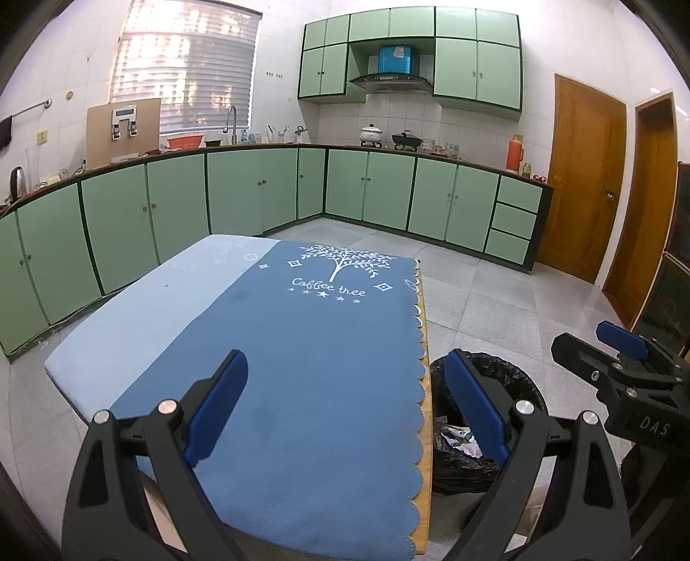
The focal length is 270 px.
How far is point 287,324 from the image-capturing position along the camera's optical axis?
36.6 cm

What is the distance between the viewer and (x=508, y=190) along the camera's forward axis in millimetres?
1752

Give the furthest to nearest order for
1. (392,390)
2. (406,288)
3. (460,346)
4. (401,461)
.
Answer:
(460,346) > (406,288) > (392,390) > (401,461)

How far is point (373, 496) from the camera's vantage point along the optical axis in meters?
0.17

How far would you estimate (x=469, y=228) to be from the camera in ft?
6.75

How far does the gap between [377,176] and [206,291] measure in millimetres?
2221

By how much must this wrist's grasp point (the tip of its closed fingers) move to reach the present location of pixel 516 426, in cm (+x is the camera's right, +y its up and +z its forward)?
(5.4, -1.0, -6.9)

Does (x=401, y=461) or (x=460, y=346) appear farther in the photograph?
(x=460, y=346)

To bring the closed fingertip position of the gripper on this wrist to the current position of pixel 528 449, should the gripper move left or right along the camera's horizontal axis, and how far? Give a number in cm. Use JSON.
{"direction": "right", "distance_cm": 5.0}

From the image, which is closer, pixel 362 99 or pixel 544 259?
pixel 544 259

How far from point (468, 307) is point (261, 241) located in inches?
47.98

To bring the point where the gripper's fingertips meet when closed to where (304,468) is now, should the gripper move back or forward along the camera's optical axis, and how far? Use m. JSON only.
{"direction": "forward", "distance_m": 0.056}

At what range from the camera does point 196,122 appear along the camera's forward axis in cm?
168.3

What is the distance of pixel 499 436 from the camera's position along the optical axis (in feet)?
0.20

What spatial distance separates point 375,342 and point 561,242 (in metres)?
2.77

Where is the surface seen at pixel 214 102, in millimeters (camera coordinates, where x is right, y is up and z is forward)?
(-1181, 1602, 1723)

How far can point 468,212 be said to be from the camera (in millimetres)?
2014

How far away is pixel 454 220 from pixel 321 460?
2.24 m

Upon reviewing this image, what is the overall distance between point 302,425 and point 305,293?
0.25 metres

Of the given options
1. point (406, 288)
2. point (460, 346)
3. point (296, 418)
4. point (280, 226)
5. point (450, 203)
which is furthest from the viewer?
point (280, 226)

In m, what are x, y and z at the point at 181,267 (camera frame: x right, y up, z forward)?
(-0.357, 0.032, 0.492)

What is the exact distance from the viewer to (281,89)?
2266mm

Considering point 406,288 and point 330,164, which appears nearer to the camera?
point 406,288

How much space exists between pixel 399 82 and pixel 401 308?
249.4 cm

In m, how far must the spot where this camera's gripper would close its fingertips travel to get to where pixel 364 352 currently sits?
0.20

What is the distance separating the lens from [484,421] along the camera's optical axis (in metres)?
0.07

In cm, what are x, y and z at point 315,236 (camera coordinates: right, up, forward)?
(-27.0, 39.8, 225.9)
